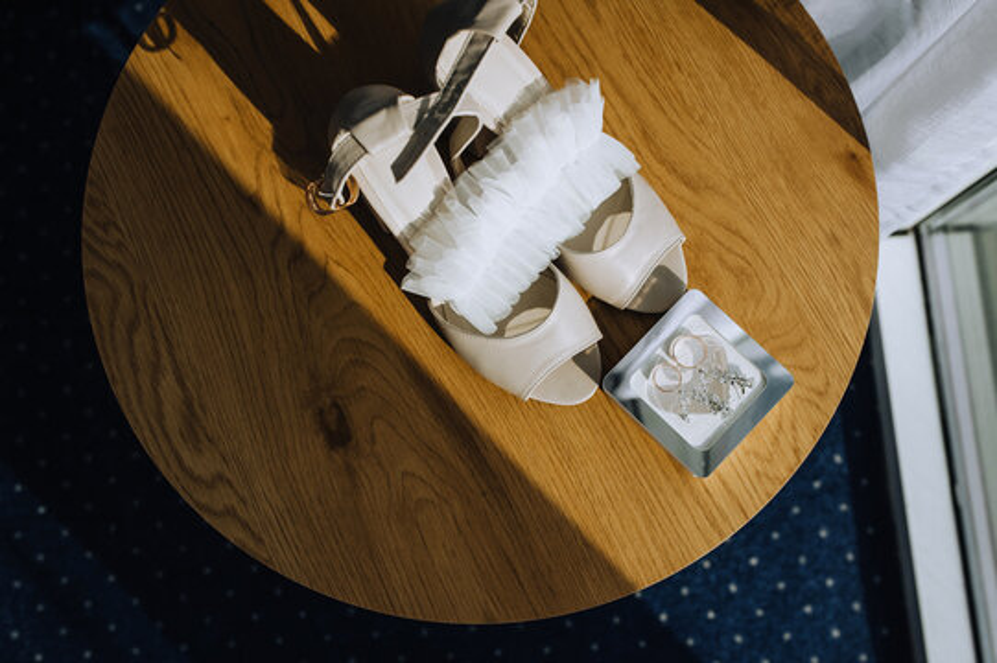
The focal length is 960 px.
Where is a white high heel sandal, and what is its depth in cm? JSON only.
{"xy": [415, 214], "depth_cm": 55.3}
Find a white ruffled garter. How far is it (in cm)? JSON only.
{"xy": [518, 205], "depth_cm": 54.2}
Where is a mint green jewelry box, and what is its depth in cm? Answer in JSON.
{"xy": [699, 387], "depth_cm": 56.2}
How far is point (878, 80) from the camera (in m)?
0.66
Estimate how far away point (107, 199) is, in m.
0.58
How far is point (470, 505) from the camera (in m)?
0.57
